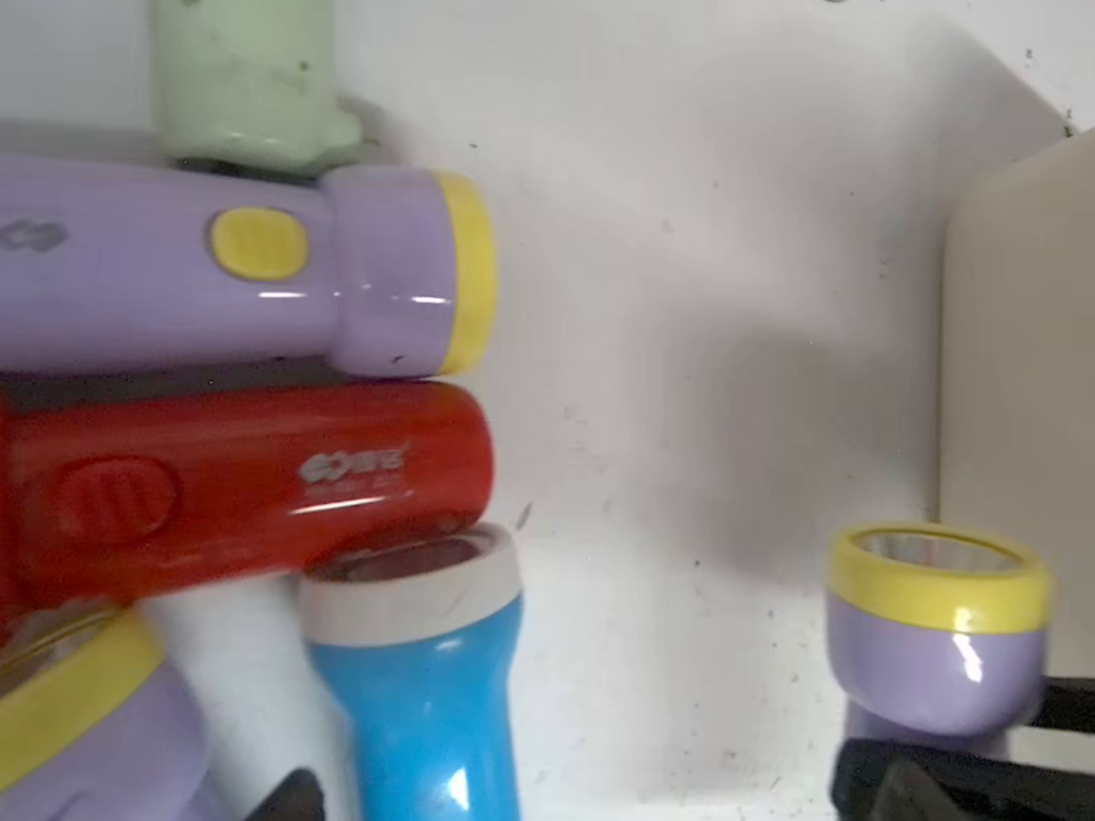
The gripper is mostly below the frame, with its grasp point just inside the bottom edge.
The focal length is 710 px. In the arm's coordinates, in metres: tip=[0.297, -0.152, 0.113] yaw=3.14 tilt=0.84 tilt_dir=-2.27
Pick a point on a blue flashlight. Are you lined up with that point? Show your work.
Blue flashlight: pixel (408, 615)
Where the gripper would land if lowered vertically: (430, 700)
Error right in the image ≈ -0.006 m
Error up in the image ≈ 0.016 m
Image right, in the arm's axes = (cos(yaw), sin(yaw)) = (cos(3.14), sin(3.14)) = (-1.000, 0.002)
Image up, in the arm's axes = (-sin(yaw), cos(yaw)) = (-0.002, -1.000)
Move = error right × image right + error up × image up = -0.006 × (-1.000, 0.002) + 0.016 × (-0.002, -1.000) = (0.006, -0.016) m
Goal = tip + move = (0.297, -0.152) + (0.006, -0.016) = (0.303, -0.168) m
Distance to move = √(0.006² + (-0.016)²) = 0.017 m
Lined up (within 0.02 m)? 0.017 < 0.02, so yes
